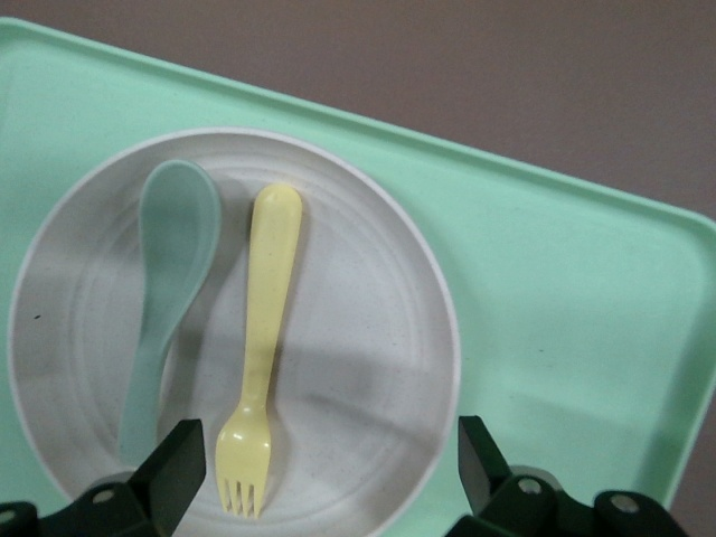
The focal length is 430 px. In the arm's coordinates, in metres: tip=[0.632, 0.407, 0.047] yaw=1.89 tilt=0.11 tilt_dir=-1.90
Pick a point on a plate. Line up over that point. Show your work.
Plate: pixel (366, 385)
Going straight down, the gripper lands at: (345, 391)
Offset right in the picture ≈ 0.010 m
Offset up in the picture ≈ 0.003 m
Picture right, in the arm's axes = (cos(yaw), sin(yaw)) = (cos(1.89), sin(1.89)) = (-0.314, 0.949)
Picture up, in the arm's axes = (-sin(yaw), cos(yaw)) = (-0.949, -0.314)
Move = offset right · picture right + offset up · picture up = 0.010 · (-0.314, 0.949) + 0.003 · (-0.949, -0.314) = (-0.006, 0.009) m
Goal = tip + move = (0.632, 0.407) + (-0.006, 0.009) = (0.626, 0.416) m
Distance to move = √((-0.006)² + 0.009²) = 0.011 m
Lined up before moving (within 0.02 m)? 0.011 < 0.02, so yes
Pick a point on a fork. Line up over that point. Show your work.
Fork: pixel (244, 436)
Going straight down, the gripper lands at: (345, 391)
Offset right in the picture ≈ -0.046 m
Offset up in the picture ≈ -0.018 m
Picture right, in the arm's axes = (cos(yaw), sin(yaw)) = (cos(1.89), sin(1.89)) = (-0.314, 0.949)
Picture up, in the arm's axes = (-sin(yaw), cos(yaw)) = (-0.949, -0.314)
Move = offset right · picture right + offset up · picture up = -0.046 · (-0.314, 0.949) + (-0.018) · (-0.949, -0.314) = (0.032, -0.038) m
Goal = tip + move = (0.632, 0.407) + (0.032, -0.038) = (0.664, 0.369) m
Distance to move = √(0.032² + (-0.038)²) = 0.050 m
Lined up before moving (within 0.02 m)? 0.050 ≥ 0.02, so no
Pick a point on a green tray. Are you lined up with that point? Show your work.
Green tray: pixel (580, 282)
Going straight down, the gripper lands at: (345, 391)
Offset right in the picture ≈ 0.108 m
Offset up in the picture ≈ 0.051 m
Picture right, in the arm's axes = (cos(yaw), sin(yaw)) = (cos(1.89), sin(1.89)) = (-0.314, 0.949)
Picture up, in the arm's axes = (-sin(yaw), cos(yaw)) = (-0.949, -0.314)
Move = offset right · picture right + offset up · picture up = 0.108 · (-0.314, 0.949) + 0.051 · (-0.949, -0.314) = (-0.082, 0.086) m
Goal = tip + move = (0.632, 0.407) + (-0.082, 0.086) = (0.550, 0.493) m
Distance to move = √((-0.082)² + 0.086²) = 0.119 m
Lined up (within 0.02 m)? 0.119 ≥ 0.02, so no
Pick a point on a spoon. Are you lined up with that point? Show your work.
Spoon: pixel (180, 206)
Going straight down, the gripper lands at: (345, 391)
Offset right in the picture ≈ -0.067 m
Offset up in the picture ≈ 0.087 m
Picture right, in the arm's axes = (cos(yaw), sin(yaw)) = (cos(1.89), sin(1.89)) = (-0.314, 0.949)
Picture up, in the arm's axes = (-sin(yaw), cos(yaw)) = (-0.949, -0.314)
Move = offset right · picture right + offset up · picture up = -0.067 · (-0.314, 0.949) + 0.087 · (-0.949, -0.314) = (-0.062, -0.091) m
Goal = tip + move = (0.632, 0.407) + (-0.062, -0.091) = (0.570, 0.316) m
Distance to move = √((-0.062)² + (-0.091)²) = 0.110 m
Lined up (within 0.02 m)? 0.110 ≥ 0.02, so no
